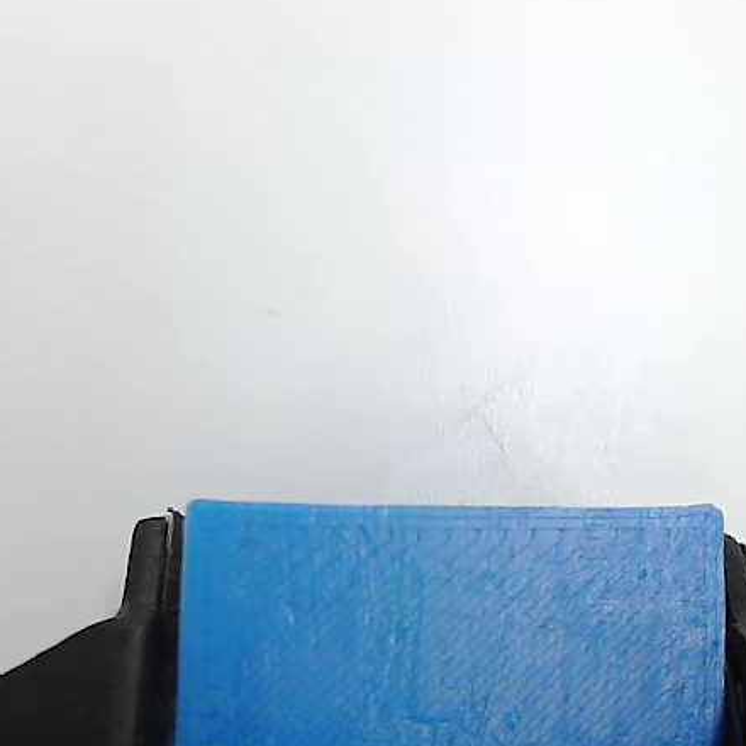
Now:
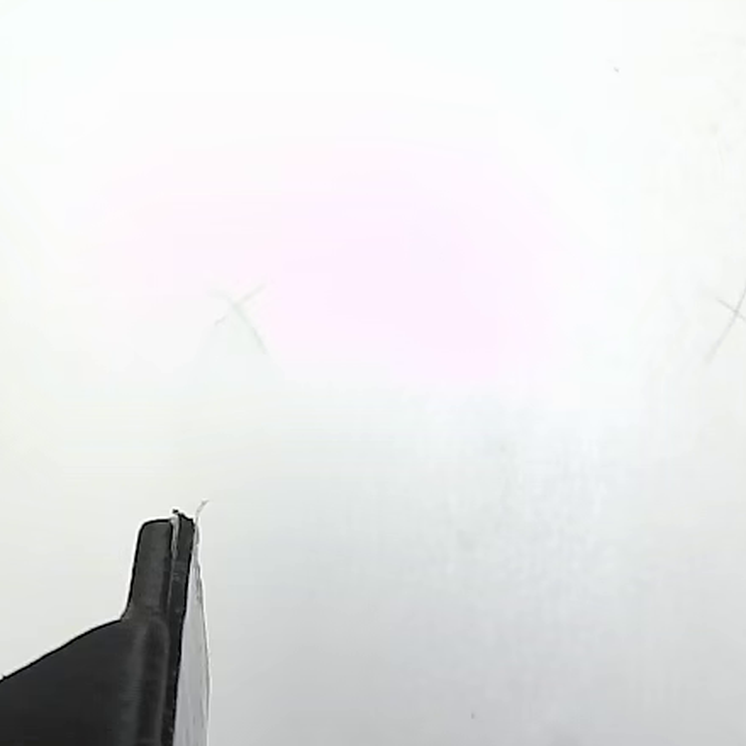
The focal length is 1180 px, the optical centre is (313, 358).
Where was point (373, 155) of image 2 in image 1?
out of view
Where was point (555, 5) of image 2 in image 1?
out of view
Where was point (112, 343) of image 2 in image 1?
out of view
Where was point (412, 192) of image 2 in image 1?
out of view
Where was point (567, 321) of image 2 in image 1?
out of view
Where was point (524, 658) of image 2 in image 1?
out of view
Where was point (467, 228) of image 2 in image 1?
out of view
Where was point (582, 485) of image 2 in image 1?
out of view
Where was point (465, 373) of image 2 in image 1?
out of view
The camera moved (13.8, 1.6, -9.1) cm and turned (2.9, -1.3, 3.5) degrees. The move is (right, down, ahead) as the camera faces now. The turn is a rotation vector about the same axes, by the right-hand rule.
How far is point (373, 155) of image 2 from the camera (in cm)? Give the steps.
Match in image 1: out of view, so can't triangulate
Depth by eye ≈ 27.2 cm
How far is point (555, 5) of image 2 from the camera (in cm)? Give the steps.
Match in image 1: out of view, so can't triangulate
Depth by eye ≈ 28.7 cm
